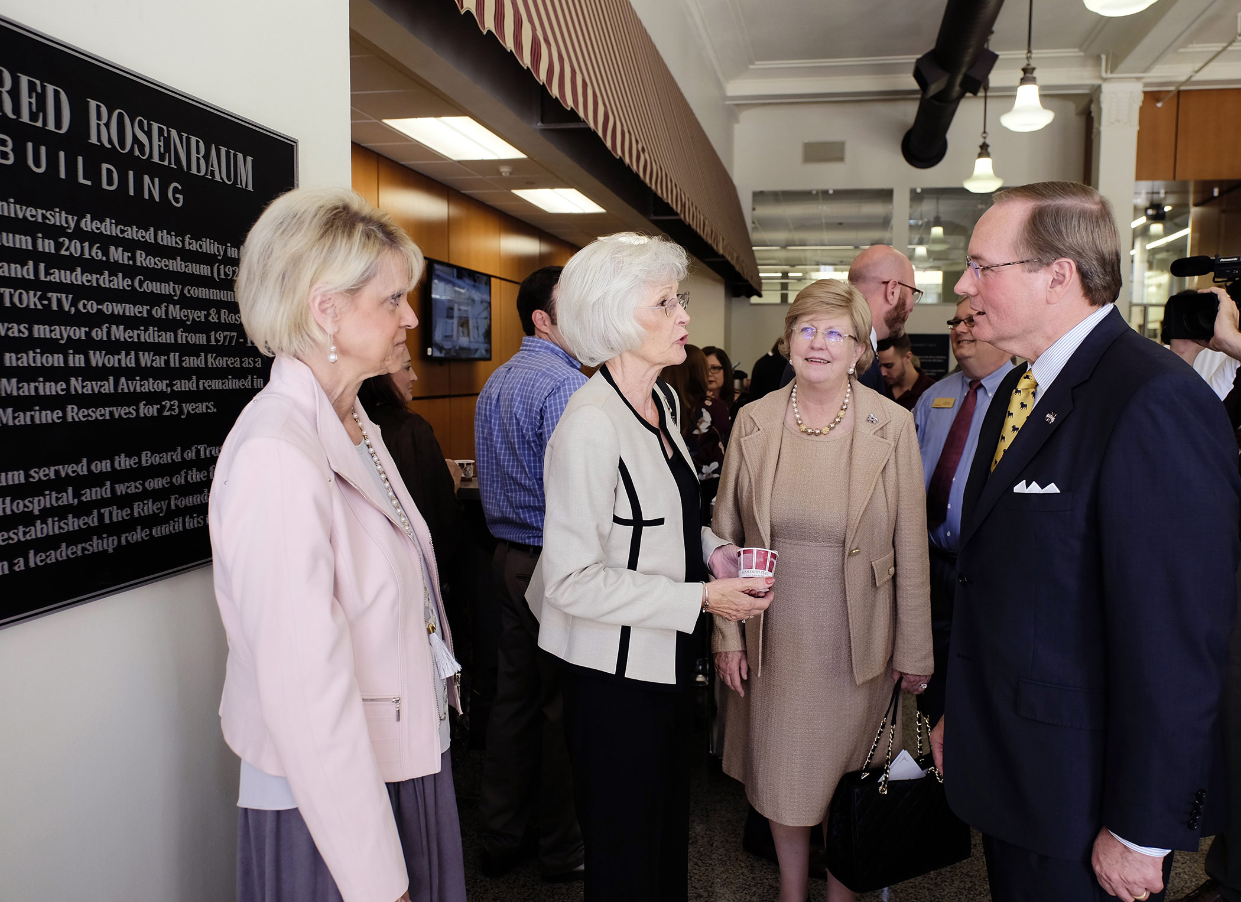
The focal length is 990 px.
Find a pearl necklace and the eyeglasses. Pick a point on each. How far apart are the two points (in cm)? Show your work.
Pearl necklace: pixel (436, 641), depth ≈ 133.0 cm
Eyeglasses: pixel (994, 266), depth ≈ 138.8 cm
Offset in the image plane ≈ 93.2 cm
Depth offset = 138.8 − 133.0 = 5.8 cm
Straight-line distance = √(offset in the image plane² + depth offset²) = √(93.2² + 5.8²) = 93.4 cm
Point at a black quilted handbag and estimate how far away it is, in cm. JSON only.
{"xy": [891, 819], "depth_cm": 174.7}
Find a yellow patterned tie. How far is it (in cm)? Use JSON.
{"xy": [1015, 413], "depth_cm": 151.5}
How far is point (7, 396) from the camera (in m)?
1.059
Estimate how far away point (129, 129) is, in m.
1.180
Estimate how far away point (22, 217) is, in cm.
106.8
